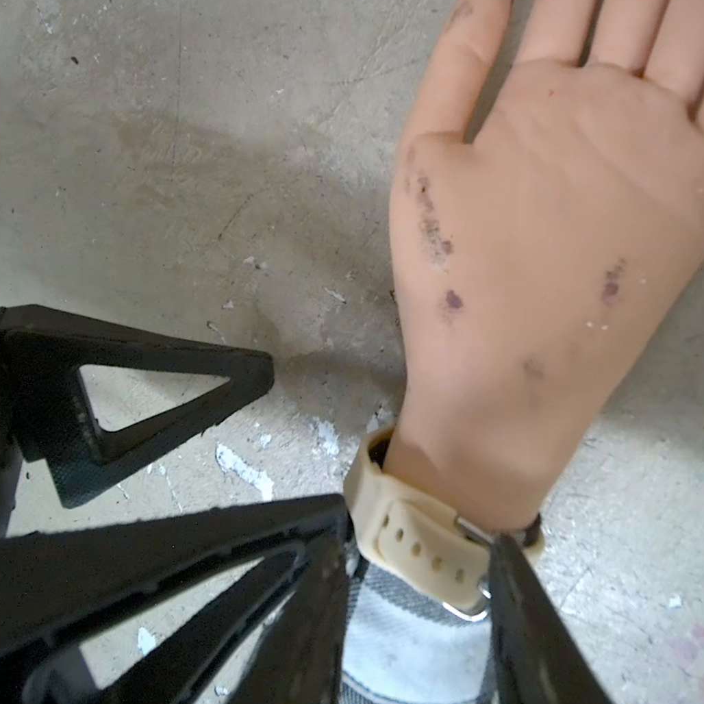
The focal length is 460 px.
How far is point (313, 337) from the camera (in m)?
0.182
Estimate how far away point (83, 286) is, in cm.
21.9
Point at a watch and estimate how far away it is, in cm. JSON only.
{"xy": [414, 537], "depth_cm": 11.3}
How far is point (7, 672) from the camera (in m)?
0.072
